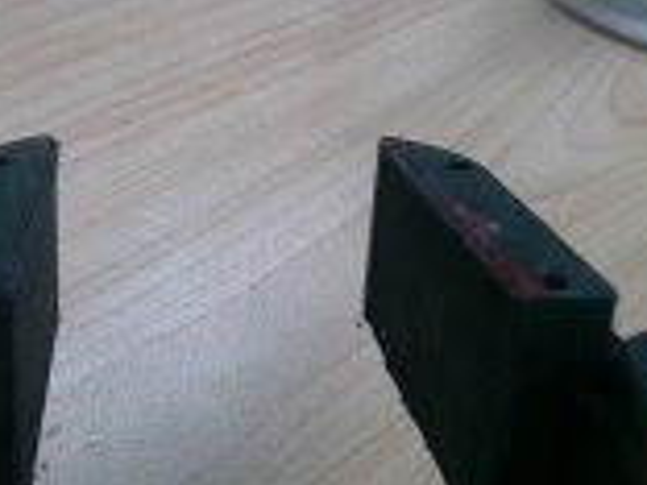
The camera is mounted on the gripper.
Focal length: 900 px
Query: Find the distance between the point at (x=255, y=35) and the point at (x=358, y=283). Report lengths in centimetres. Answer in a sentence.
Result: The Euclidean distance from the point at (x=255, y=35) to the point at (x=358, y=283) measures 6.8 centimetres.
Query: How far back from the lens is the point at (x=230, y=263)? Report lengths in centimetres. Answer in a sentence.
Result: Seen from the camera, the point at (x=230, y=263) lies at a depth of 15.9 centimetres.
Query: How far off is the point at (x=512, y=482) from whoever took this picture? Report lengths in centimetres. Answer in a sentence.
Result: Along the camera's viewing axis, the point at (x=512, y=482) is 8.3 centimetres out.
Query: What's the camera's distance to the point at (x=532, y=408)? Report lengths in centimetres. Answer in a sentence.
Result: Relative to the camera, the point at (x=532, y=408) sits at a depth of 8.0 centimetres.
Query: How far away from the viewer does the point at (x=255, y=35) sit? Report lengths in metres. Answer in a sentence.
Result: Along the camera's viewing axis, the point at (x=255, y=35) is 0.199 metres out.
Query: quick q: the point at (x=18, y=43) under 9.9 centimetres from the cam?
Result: nope
